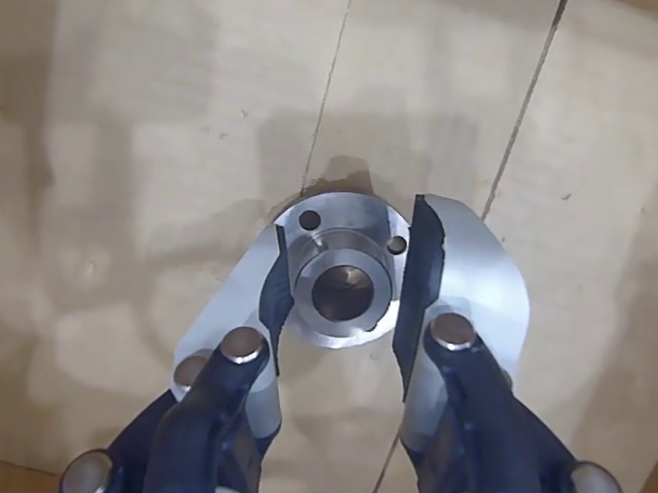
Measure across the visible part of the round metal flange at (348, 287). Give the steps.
Real size: about 4.5 cm
Edges: (338, 191), (355, 344)
Size in pixels = sqrt((355 - 338)^2 + (344 - 191)^2) = 154 px
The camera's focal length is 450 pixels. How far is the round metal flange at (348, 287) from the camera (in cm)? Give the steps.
Depth = focal length * real size / size in pixels = 450 * 4.5 / 154 = 13.1 cm
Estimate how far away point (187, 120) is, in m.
0.140
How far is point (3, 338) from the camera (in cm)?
16.0
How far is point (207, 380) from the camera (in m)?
0.082
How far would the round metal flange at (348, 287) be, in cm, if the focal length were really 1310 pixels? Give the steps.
Depth = focal length * real size / size in pixels = 1310 * 4.5 / 154 = 38.3 cm
